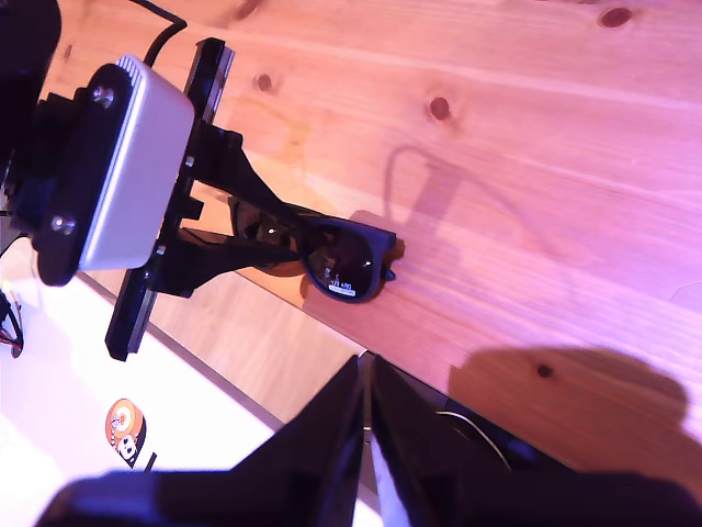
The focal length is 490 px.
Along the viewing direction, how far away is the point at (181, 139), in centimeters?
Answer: 17.2 cm or so.
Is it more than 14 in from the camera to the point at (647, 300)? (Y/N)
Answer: N.
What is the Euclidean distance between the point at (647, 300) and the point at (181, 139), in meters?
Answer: It comes to 0.208 m.
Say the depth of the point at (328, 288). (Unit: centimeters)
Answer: It's 30.0 cm away.
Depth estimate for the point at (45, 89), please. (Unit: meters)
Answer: I'd say 0.579 m.
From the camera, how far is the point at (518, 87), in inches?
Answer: The point at (518, 87) sits about 11.1 in away.
